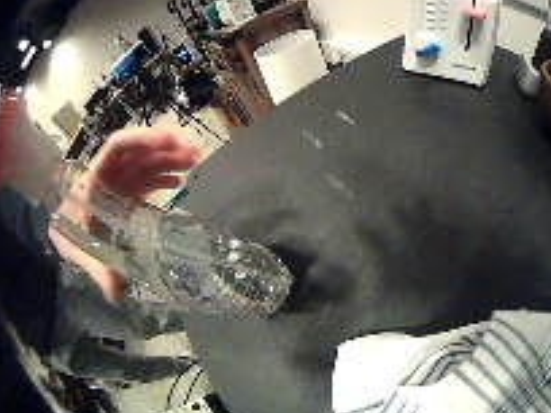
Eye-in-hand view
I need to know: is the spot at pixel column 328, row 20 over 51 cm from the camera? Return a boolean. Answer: True
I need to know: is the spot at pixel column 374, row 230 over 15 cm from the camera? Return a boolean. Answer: True
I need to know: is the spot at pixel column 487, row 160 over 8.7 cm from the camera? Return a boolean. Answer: True
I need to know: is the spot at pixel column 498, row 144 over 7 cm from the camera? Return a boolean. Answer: True
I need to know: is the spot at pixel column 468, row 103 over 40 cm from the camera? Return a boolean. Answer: False
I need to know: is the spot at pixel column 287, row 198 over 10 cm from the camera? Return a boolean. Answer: True
